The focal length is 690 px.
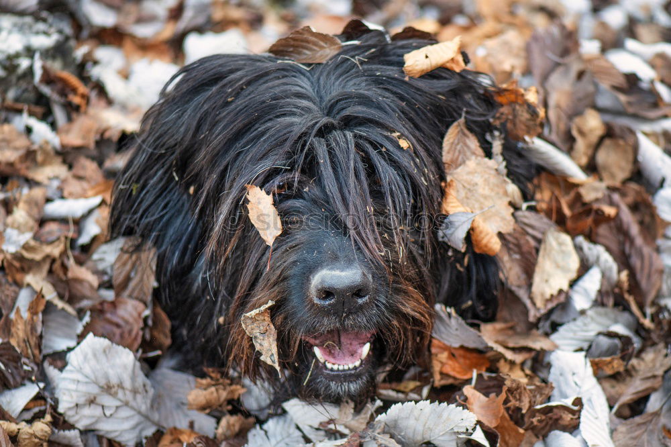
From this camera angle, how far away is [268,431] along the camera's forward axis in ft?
9.53

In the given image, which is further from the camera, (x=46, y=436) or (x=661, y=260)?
(x=661, y=260)

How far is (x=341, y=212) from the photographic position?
253cm

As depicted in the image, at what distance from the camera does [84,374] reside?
9.12 feet

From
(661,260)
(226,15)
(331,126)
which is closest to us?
(331,126)

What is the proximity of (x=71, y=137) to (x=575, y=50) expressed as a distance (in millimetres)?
2862

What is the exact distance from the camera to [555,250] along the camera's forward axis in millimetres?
3127

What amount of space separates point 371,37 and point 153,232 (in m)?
1.29

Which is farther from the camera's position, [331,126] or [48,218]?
[48,218]

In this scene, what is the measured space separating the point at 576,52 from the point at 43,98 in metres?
3.03

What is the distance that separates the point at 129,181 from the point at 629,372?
2349mm

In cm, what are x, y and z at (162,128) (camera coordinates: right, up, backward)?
(-75, 41, -298)

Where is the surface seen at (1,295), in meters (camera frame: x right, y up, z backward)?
(-1.48, -0.32, -3.03)

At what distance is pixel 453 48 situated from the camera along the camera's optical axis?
9.52 feet

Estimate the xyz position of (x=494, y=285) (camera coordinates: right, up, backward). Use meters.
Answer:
(0.70, -0.28, -3.04)

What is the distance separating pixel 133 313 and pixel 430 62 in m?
1.68

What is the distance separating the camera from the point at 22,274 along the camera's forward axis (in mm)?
3107

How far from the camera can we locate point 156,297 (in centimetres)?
313

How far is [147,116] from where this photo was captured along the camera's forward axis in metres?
3.12

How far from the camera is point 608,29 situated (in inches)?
178

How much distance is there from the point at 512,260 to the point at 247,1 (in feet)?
10.2

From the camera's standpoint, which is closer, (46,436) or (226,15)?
(46,436)

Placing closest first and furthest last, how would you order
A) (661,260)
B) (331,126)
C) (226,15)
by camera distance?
(331,126) → (661,260) → (226,15)
